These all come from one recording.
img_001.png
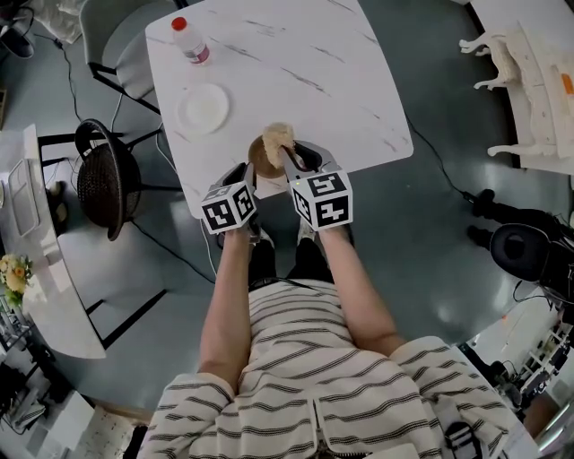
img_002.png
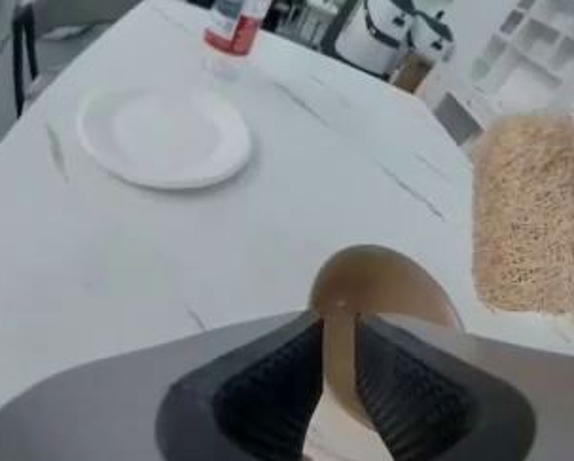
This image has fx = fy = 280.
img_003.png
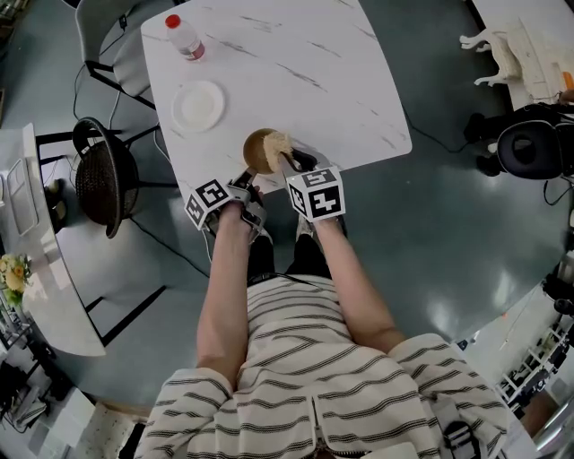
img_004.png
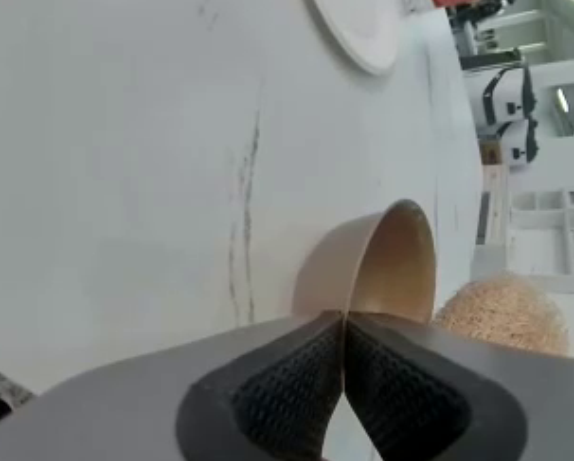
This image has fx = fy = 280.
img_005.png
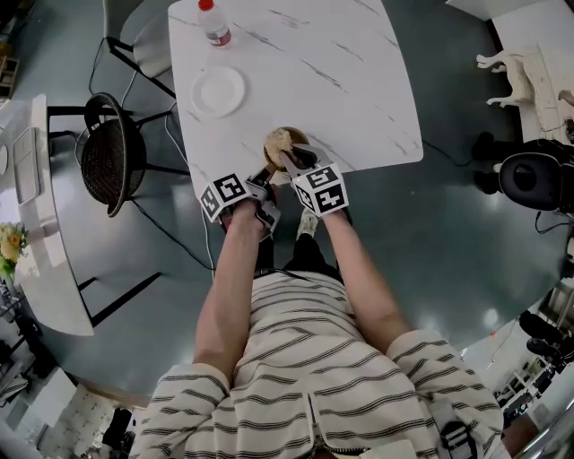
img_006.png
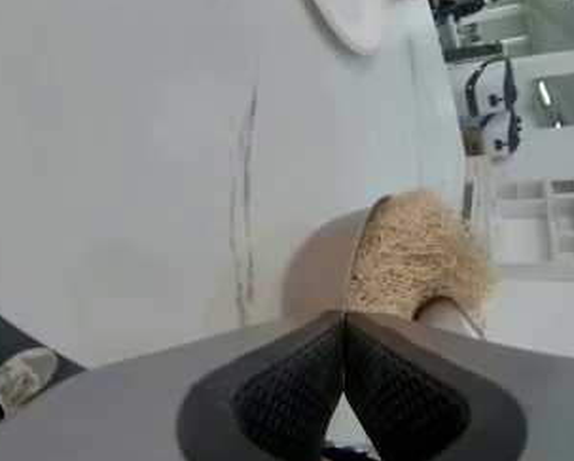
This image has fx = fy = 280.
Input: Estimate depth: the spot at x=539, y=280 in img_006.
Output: 177.9 cm.
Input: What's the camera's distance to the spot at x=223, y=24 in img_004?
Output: 10.8 cm.
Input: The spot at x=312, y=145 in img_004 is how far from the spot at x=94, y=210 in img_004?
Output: 11.2 cm.
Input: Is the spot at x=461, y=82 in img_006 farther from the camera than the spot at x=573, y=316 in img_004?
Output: Yep.
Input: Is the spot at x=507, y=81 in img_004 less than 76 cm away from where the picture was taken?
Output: Nope.
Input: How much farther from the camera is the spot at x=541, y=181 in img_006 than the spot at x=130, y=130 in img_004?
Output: 186.6 cm.
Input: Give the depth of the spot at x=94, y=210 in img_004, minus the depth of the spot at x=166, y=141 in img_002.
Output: -14.2 cm.
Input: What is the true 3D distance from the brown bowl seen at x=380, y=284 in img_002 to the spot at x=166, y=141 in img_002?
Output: 20.3 cm.
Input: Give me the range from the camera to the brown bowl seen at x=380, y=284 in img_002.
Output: 19.5 cm.
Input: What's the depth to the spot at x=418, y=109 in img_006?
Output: 33.8 cm.
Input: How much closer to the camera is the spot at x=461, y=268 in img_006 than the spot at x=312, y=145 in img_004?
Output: 4.2 cm.
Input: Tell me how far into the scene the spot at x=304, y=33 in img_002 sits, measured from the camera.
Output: 300.1 cm.
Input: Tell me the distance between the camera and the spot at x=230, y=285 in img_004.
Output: 12.8 cm.
